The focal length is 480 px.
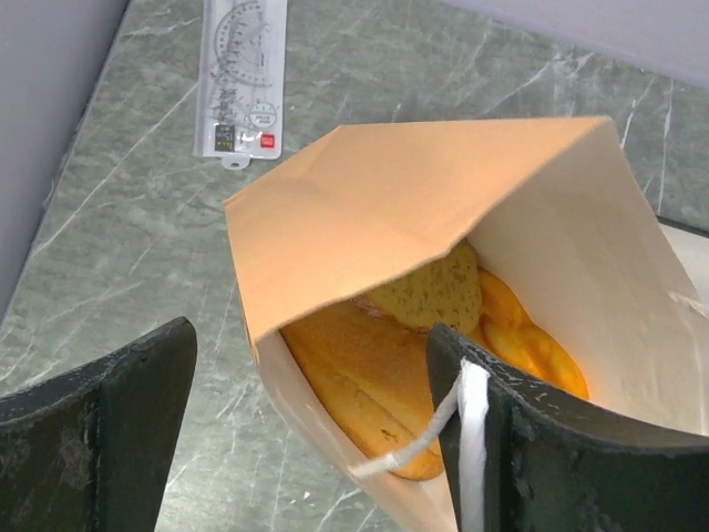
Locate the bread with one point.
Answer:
(365,371)

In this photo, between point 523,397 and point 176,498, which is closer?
point 523,397

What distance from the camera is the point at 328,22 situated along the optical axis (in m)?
0.473

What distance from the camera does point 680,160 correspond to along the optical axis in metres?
0.486

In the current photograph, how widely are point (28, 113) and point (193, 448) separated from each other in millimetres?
330

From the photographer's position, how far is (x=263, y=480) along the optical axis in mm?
421

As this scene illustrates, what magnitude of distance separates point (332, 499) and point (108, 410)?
1.263 ft

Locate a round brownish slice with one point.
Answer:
(431, 290)

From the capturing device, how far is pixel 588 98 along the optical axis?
485 mm

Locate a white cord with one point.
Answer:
(414, 443)

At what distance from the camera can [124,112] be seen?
17.58 inches

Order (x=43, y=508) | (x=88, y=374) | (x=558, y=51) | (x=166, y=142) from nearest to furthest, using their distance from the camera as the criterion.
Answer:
(x=43, y=508)
(x=88, y=374)
(x=166, y=142)
(x=558, y=51)

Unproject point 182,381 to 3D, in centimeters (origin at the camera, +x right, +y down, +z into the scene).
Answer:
(-4.8, 3.2, 12.9)

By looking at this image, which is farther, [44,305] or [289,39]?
[289,39]

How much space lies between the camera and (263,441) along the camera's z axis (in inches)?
16.70

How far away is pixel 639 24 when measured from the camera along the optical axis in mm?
467

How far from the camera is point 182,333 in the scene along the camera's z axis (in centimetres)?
12.8

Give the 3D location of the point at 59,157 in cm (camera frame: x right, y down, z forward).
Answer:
(-28.2, -10.3, 44.0)

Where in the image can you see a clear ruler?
(243, 78)

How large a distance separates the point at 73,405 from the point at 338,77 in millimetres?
444

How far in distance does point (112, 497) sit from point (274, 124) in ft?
1.337
